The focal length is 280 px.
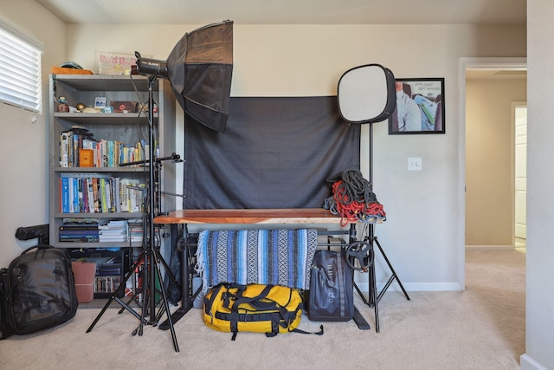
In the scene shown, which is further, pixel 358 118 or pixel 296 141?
pixel 296 141

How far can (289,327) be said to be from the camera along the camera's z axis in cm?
185

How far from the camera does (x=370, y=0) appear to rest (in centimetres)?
220

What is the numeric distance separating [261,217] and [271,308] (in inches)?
23.4

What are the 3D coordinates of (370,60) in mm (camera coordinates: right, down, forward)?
(831, -1113, 2539)

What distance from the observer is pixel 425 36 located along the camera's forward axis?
2543mm

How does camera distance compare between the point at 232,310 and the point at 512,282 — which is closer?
the point at 232,310

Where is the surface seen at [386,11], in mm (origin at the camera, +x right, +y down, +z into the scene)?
(904, -1429, 2348)

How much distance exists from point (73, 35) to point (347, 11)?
239cm

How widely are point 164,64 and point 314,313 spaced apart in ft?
6.48

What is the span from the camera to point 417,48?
8.35 ft

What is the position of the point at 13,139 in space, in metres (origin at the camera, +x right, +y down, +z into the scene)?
(-1.88, -0.32, 2.03)

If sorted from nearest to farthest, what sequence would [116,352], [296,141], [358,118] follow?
[116,352]
[358,118]
[296,141]

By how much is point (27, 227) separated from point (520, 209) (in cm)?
612

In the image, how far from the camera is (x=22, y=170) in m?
2.11

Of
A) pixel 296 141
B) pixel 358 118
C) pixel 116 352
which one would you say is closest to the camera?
pixel 116 352

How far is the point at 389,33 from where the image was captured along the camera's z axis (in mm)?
2535

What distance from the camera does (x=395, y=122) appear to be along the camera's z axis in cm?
255

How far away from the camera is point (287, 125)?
250 centimetres

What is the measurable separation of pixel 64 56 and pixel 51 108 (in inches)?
25.2

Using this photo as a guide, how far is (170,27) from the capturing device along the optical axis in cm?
253

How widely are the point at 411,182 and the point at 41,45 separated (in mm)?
3283

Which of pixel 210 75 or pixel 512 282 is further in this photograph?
pixel 512 282
